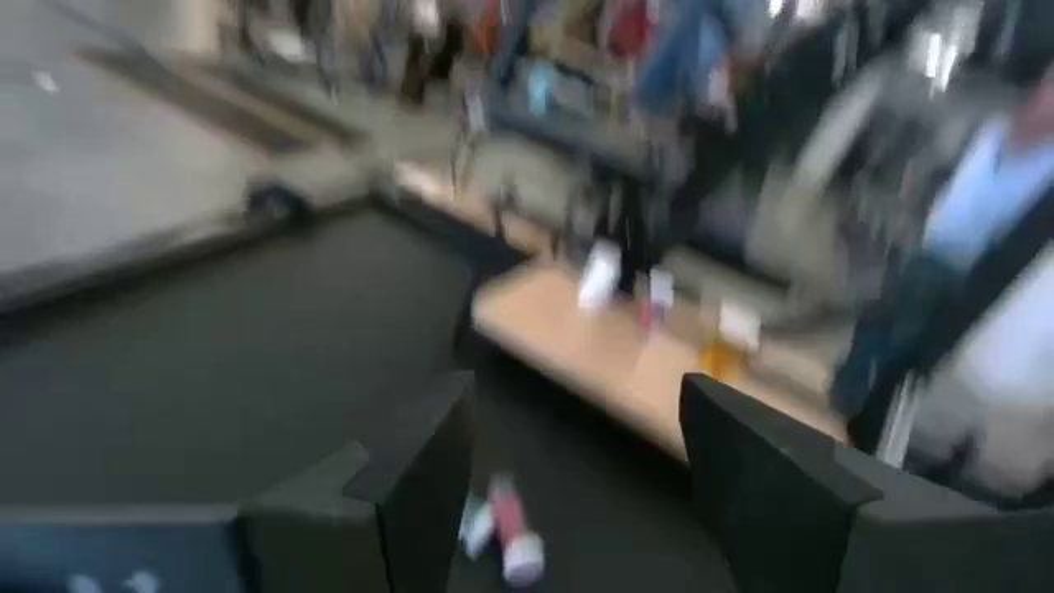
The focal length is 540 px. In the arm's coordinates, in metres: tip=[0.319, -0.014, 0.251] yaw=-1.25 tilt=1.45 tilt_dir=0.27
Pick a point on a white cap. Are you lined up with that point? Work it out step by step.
White cap: pixel (524, 550)
Going straight down, the gripper lands: below the picture
Gap right in the picture ≈ 0.075 m
Gap up in the picture ≈ 0.140 m
Picture right, in the arm's axes = (cos(yaw), sin(yaw)) = (cos(-1.25), sin(-1.25)) = (0.315, -0.949)
Picture up, in the arm's axes = (-sin(yaw), cos(yaw)) = (0.949, 0.315)
Move = gap right × picture right + gap up × picture up = 0.075 × (0.315, -0.949) + 0.140 × (0.949, 0.315) = (0.156, -0.027) m
New position = tip + move = (0.319, -0.014) + (0.156, -0.027) = (0.475, -0.041) m
Length of the move = √(0.156² + (-0.027)²) = 0.158 m
Lined up (within 0.02 m)? 0.158 ≥ 0.02, so no
